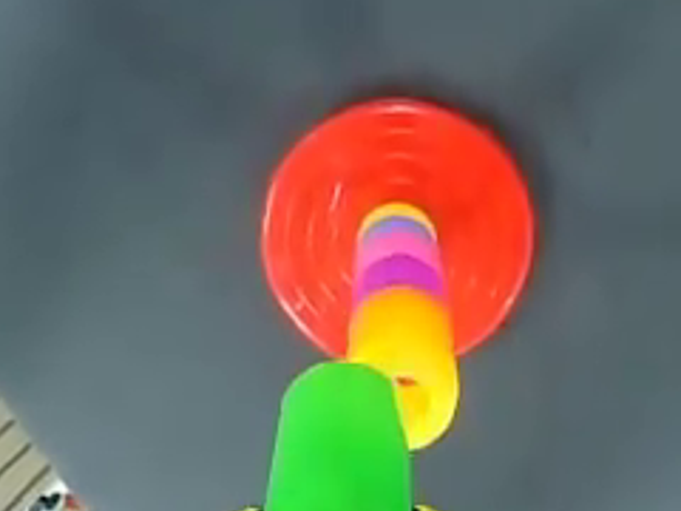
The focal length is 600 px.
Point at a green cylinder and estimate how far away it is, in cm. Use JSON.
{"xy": [339, 495], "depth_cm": 10.2}
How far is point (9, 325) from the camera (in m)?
0.423
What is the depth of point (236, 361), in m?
0.417
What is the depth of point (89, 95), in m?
0.372
